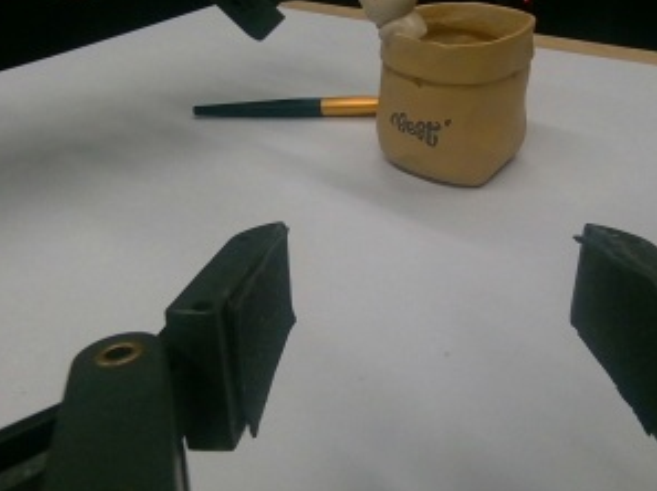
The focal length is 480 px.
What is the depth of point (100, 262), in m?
0.234
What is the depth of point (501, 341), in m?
0.181
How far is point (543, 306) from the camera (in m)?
0.193
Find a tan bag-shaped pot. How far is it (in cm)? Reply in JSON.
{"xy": [454, 74], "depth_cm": 22.2}
